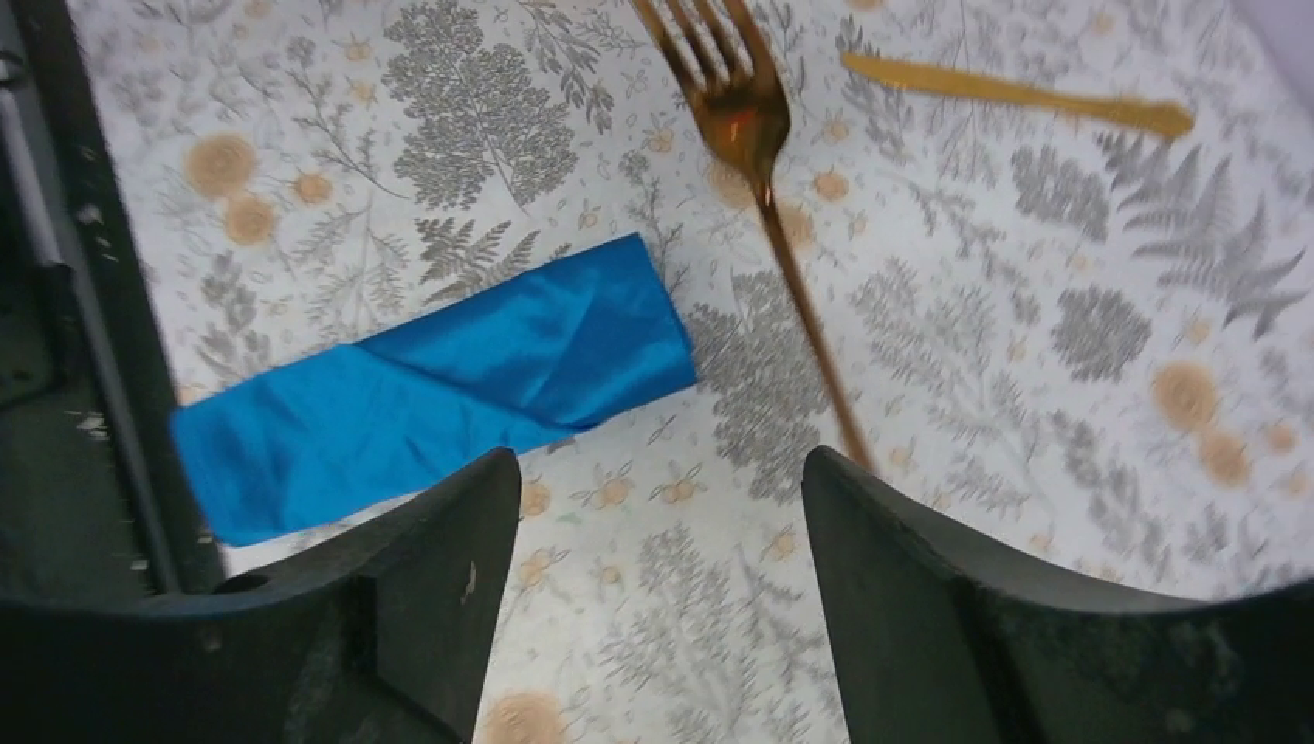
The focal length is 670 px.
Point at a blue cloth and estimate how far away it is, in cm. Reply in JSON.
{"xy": [344, 430], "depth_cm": 33.7}
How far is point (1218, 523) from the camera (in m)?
0.37
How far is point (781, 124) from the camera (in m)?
0.17
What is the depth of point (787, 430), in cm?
36.8
